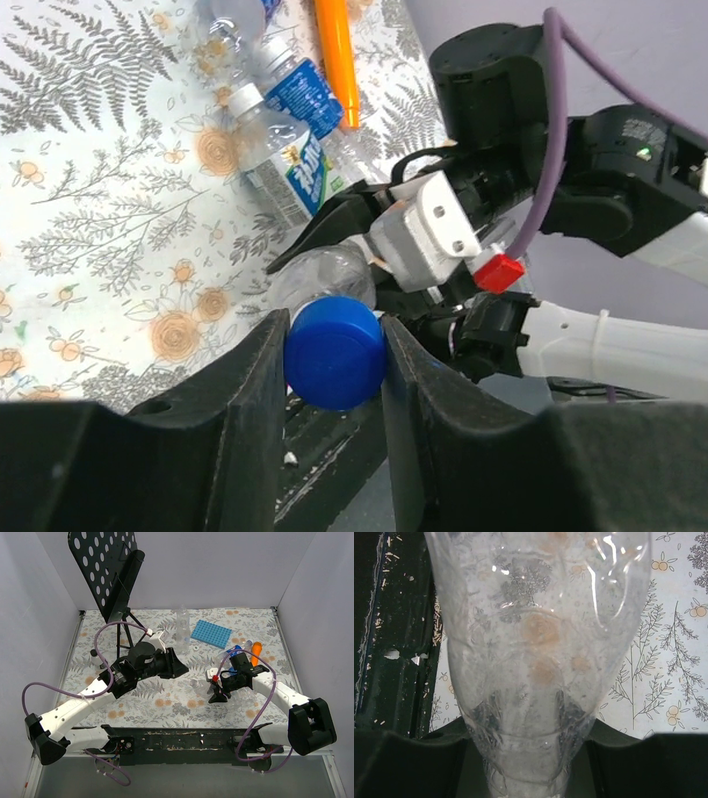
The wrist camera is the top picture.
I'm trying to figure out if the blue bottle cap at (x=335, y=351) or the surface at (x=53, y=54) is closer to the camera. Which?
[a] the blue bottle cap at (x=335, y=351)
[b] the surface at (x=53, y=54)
a
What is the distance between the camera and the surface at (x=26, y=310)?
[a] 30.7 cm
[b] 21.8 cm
a
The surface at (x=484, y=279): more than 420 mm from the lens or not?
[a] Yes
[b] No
b
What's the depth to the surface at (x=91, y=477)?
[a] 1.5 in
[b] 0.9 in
a
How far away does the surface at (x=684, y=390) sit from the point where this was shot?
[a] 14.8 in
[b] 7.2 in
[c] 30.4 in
a
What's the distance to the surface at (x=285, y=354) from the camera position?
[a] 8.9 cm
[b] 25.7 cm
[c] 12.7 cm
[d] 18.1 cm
c
